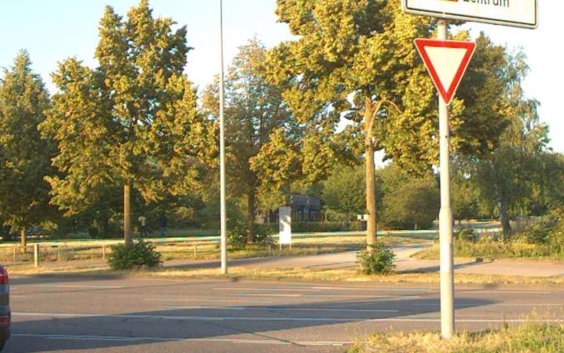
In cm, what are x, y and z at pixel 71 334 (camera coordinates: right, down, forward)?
(-310, 221, 1481)

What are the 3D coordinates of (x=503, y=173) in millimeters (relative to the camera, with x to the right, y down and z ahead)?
(12785, -199, 57550)

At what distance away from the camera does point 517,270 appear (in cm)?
3146

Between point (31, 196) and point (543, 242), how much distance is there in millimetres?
23286

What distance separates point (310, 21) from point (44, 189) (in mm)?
19920

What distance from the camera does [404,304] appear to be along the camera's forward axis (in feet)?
67.5

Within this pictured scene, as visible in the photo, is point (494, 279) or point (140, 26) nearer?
point (494, 279)

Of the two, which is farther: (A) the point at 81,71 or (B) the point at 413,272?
(A) the point at 81,71

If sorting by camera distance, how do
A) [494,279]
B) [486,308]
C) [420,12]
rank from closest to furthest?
[420,12] < [486,308] < [494,279]

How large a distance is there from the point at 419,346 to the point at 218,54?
22.9 metres

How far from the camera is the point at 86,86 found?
3387 cm

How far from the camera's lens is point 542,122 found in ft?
189

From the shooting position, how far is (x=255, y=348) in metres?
12.6

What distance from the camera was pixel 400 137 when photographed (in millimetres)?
29458

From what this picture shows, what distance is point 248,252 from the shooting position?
43967 mm

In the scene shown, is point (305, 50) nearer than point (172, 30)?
Yes

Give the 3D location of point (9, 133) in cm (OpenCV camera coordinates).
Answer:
(-1254, -187, 4671)

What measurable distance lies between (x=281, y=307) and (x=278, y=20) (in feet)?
44.2

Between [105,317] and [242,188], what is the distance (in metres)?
23.6

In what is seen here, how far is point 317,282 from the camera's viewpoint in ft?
95.8

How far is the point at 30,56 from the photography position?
48.6 metres

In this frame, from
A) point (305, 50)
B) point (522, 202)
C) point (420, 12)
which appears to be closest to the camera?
point (420, 12)

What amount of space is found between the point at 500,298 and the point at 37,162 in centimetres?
2934
